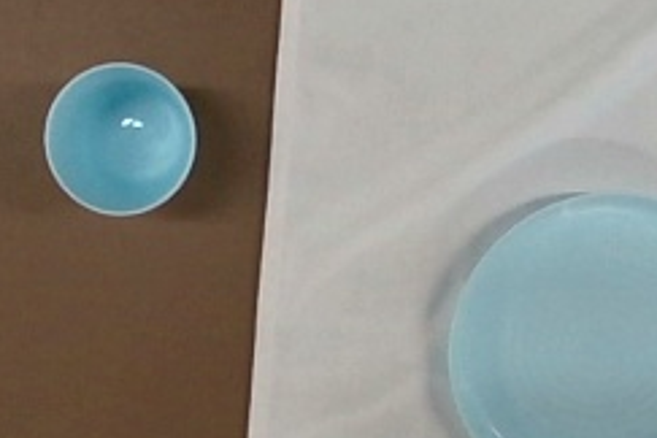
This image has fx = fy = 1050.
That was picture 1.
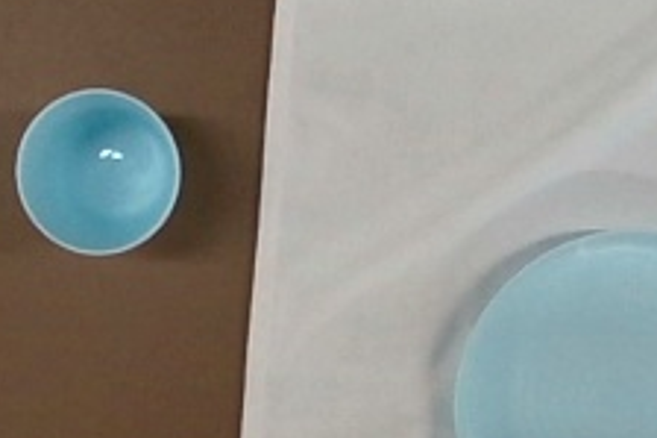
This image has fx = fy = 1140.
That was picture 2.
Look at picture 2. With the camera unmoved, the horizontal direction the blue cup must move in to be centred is right.
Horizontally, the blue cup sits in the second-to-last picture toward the left.
